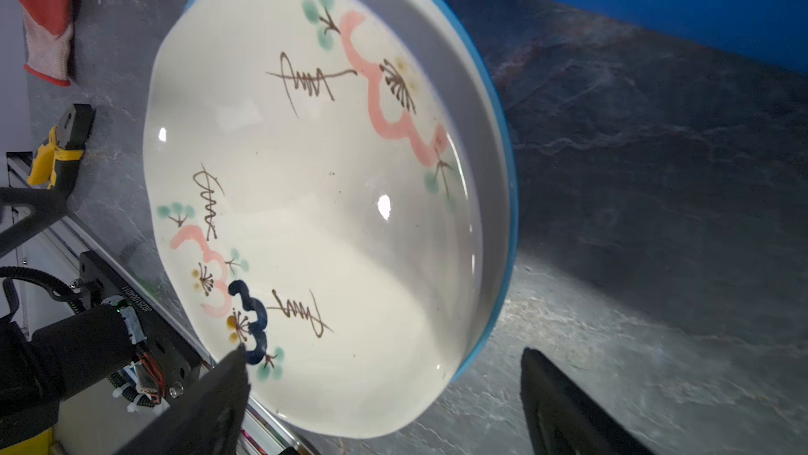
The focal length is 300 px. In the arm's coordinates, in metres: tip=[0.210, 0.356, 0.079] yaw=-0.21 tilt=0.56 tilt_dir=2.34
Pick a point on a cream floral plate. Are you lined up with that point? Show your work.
Cream floral plate: pixel (323, 239)
Spot straight below the gripper: (412, 322)
Gap right in the image ≈ -0.050 m
Gap up in the image ≈ 0.021 m
Image right, in the arm's axes = (cos(yaw), sin(yaw)) = (cos(-0.21), sin(-0.21)) = (0.978, -0.208)
Image up, in the arm's axes = (-sin(yaw), cos(yaw)) = (0.208, 0.978)
Move = gap right × image right + gap up × image up = -0.050 × (0.978, -0.208) + 0.021 × (0.208, 0.978) = (-0.045, 0.031) m
New position = tip + move = (0.210, 0.356) + (-0.045, 0.031) = (0.165, 0.387) m
Distance to move = √((-0.045)² + 0.031²) = 0.055 m
Lined up (within 0.02 m)? 0.055 ≥ 0.02, so no
